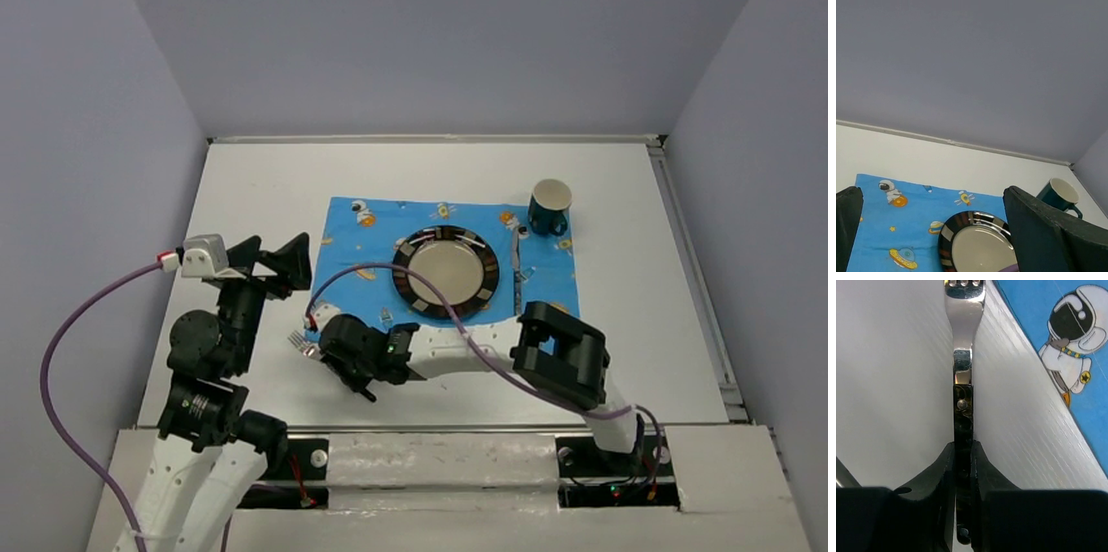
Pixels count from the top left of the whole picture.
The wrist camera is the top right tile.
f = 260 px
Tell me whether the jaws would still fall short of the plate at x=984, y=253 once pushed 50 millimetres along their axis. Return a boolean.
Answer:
true
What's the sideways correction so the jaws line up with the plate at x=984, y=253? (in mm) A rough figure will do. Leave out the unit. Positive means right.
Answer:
+90
